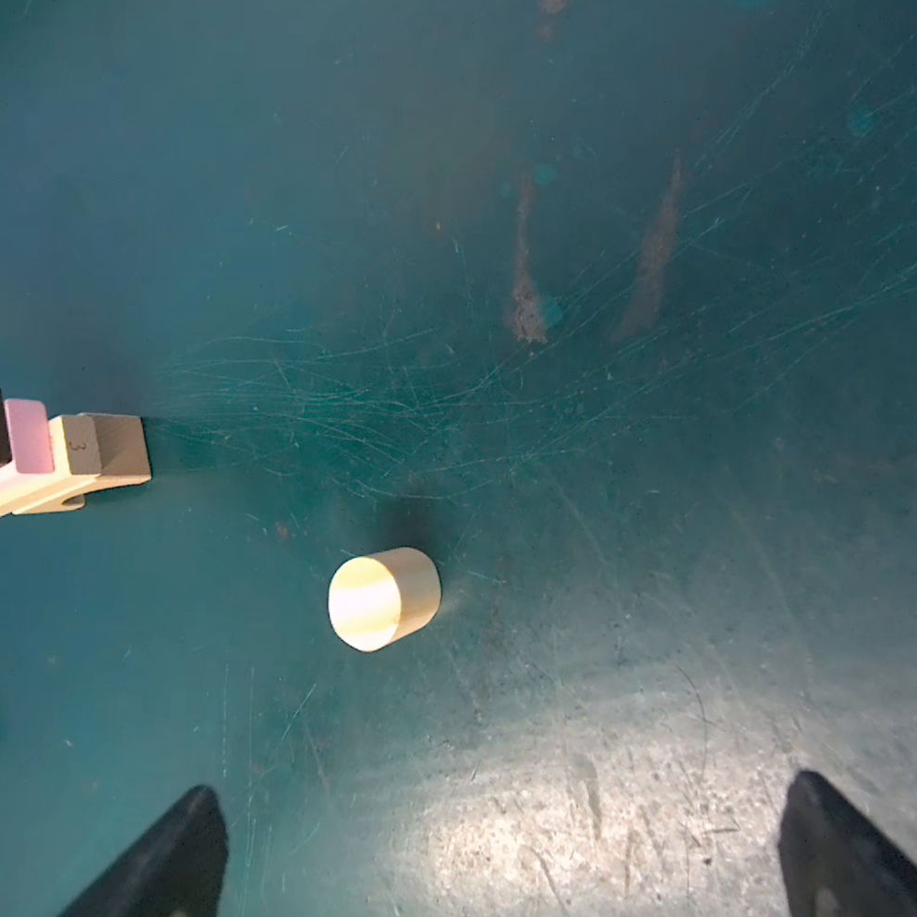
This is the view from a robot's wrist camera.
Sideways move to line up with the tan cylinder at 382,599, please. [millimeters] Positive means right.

-33

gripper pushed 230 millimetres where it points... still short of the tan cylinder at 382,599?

no

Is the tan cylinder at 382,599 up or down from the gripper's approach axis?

down

